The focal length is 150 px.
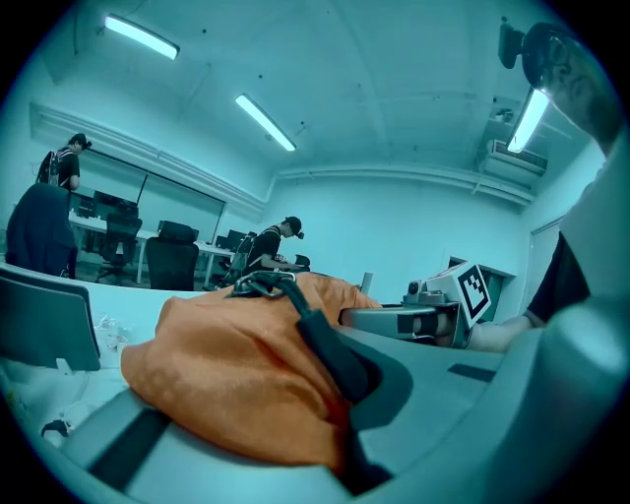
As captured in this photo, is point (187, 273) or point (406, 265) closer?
point (187, 273)

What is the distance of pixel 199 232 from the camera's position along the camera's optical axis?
2764 mm

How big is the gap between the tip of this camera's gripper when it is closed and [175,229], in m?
1.524

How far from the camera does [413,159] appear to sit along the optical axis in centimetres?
206.6

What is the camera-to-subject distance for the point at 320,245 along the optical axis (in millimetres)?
2602

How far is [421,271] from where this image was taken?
1816 millimetres

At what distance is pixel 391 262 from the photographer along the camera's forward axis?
2.037 metres

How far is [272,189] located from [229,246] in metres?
1.667

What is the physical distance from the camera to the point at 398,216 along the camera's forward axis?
6.905 ft

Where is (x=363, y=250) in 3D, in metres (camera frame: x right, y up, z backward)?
(0.776, 0.029, -2.254)

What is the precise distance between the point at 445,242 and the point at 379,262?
1.022 meters

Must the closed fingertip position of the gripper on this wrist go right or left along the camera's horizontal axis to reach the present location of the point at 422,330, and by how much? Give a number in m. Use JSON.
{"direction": "right", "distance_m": 0.103}

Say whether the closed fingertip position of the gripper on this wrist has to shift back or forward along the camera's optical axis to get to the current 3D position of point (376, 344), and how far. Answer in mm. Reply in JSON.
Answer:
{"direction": "back", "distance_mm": 42}

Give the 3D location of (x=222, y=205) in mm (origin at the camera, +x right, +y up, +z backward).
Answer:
(-2133, 1108, -3092)

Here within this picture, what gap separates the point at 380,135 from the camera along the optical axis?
190.6 centimetres

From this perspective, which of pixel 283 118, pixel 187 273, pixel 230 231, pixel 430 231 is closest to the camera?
pixel 187 273

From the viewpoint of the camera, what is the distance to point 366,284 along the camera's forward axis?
164.8cm

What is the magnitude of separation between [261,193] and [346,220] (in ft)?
6.908

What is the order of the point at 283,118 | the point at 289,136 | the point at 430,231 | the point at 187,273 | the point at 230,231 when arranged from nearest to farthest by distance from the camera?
the point at 187,273
the point at 430,231
the point at 283,118
the point at 289,136
the point at 230,231

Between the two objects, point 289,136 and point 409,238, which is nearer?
point 409,238

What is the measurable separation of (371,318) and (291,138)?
331.2cm

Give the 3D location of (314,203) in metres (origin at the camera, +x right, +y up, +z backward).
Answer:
(0.010, 0.969, -2.845)

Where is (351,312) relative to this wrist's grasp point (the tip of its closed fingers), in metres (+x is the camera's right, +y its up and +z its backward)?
(0.032, -0.010, -0.038)

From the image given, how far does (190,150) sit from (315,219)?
8.702 ft

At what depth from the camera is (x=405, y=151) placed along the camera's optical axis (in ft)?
6.530

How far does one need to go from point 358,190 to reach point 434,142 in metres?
1.500
